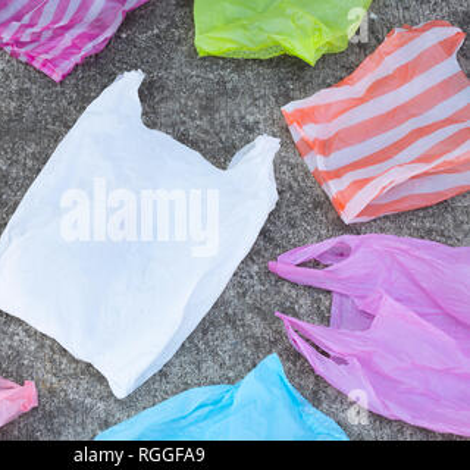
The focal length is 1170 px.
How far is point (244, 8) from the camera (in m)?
1.86
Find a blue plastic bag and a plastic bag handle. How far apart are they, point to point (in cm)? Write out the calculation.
Blue plastic bag: at (234, 413), depth ~ 166.7 cm
Plastic bag handle: at (310, 273), depth ~ 177.0 cm
Difference in the image plane ~ 23.2 cm
Depth difference = 177.0 - 166.7 = 10.3 cm
Distance = sqrt(difference in the image plane**2 + depth difference**2) = sqrt(23.2**2 + 10.3**2) = 25.4 cm
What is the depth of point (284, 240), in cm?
181.4
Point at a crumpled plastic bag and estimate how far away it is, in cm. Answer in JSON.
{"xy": [128, 237], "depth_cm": 172.7}
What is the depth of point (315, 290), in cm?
179.7
